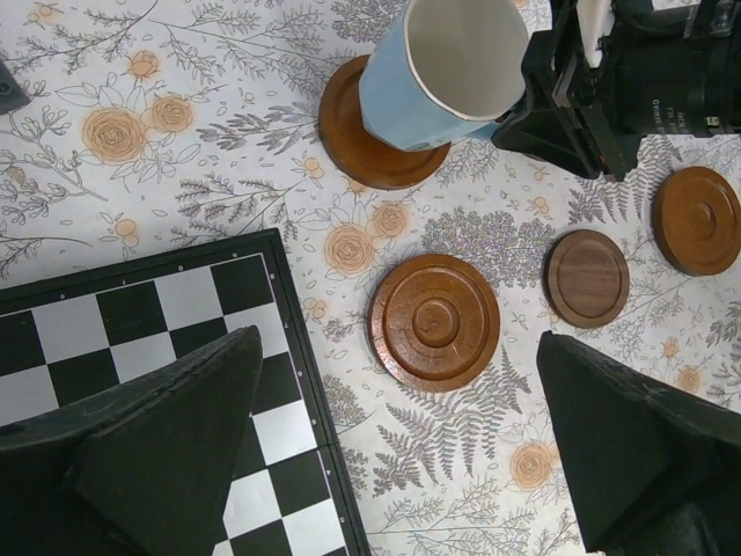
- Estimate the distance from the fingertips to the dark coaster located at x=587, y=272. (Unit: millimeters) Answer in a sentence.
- From the fingertips, the distance to the dark coaster located at x=587, y=272 comes to 341 mm.
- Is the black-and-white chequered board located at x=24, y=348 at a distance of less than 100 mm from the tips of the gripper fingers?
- Nope.
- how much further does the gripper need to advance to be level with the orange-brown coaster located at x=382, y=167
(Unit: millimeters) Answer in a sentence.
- In the pointing direction, the distance still to close between the jaws and the orange-brown coaster located at x=382, y=167 is 238 mm.
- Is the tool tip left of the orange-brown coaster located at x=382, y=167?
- Nope.
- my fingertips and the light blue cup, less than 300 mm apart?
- Yep.
